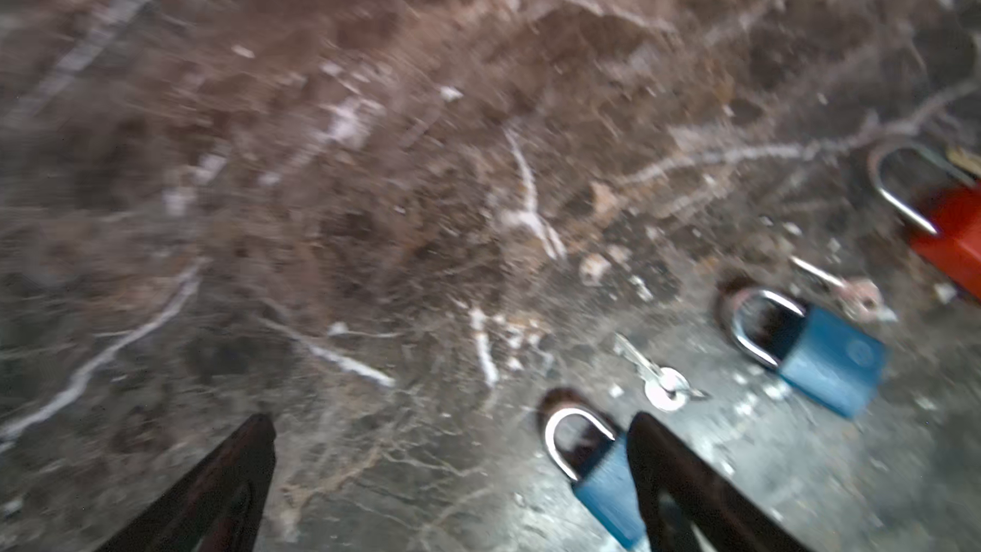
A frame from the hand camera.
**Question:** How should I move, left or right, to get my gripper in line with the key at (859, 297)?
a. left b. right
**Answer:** b

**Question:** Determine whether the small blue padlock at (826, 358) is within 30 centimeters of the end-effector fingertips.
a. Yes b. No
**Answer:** a

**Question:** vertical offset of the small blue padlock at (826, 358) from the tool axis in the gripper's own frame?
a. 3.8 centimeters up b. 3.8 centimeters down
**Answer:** b

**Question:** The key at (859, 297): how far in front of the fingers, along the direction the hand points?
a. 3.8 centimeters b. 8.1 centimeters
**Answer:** b

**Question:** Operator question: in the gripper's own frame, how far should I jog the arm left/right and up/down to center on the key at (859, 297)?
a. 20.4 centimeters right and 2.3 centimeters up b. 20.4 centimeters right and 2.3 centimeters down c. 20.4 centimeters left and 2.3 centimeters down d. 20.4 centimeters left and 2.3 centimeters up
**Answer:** b

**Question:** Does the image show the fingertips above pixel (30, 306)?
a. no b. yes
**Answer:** a

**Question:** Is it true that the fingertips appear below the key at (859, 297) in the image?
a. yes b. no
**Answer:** a

